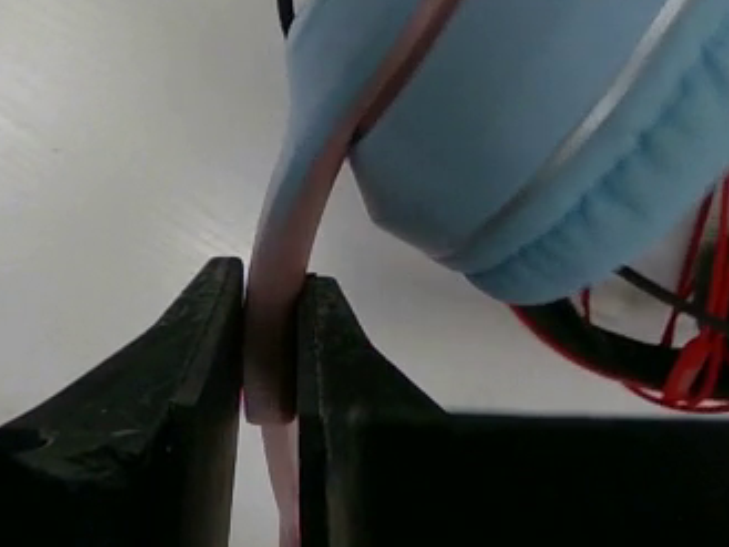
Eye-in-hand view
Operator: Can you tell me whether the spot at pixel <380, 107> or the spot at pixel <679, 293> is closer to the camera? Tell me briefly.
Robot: The spot at pixel <380, 107>, it seems.
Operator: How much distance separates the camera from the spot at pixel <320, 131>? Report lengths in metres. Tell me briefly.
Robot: The depth is 0.106 m.
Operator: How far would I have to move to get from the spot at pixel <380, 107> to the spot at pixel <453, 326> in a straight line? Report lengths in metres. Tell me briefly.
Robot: Around 0.289 m, point to point.
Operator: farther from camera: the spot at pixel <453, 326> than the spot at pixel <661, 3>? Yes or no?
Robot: yes
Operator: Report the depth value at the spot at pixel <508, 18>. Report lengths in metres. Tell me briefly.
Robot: Close to 0.088 m.
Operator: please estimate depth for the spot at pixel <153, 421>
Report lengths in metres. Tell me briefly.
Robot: 0.083 m from the camera.
